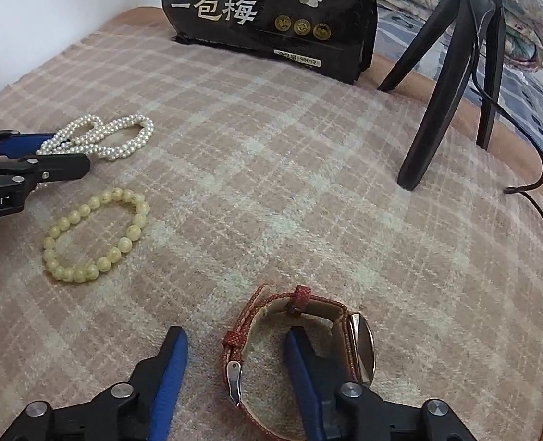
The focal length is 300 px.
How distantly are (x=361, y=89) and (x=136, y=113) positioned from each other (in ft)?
0.643

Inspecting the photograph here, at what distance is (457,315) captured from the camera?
0.127 meters

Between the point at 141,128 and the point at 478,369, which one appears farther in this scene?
the point at 141,128

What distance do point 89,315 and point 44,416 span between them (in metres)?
0.071

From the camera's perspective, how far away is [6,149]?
14.5cm

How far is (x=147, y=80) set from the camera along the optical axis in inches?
9.31

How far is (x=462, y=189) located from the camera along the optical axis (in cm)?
18.4

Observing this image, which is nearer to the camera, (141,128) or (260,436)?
(260,436)

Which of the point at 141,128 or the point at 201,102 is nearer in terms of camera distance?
the point at 141,128

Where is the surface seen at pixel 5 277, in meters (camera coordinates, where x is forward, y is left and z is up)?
(0.116, 0.152, -0.027)

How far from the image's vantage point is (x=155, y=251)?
13.6 centimetres

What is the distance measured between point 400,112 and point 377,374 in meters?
0.215

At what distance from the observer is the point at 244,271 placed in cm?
13.3

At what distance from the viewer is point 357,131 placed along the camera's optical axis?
0.206 meters

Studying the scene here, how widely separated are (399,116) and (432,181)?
76 mm

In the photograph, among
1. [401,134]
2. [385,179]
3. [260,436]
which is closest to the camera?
[260,436]

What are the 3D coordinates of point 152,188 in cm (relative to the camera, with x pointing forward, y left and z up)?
(15.8, 6.7, 1.9)

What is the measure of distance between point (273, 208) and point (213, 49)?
0.230m

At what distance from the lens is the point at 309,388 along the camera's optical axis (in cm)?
7.5

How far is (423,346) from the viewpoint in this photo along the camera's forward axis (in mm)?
117

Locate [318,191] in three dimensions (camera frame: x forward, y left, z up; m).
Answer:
(0.166, -0.027, 0.016)

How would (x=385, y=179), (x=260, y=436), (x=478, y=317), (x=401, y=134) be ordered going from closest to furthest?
(x=260, y=436) → (x=478, y=317) → (x=385, y=179) → (x=401, y=134)

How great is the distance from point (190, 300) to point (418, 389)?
0.367 ft
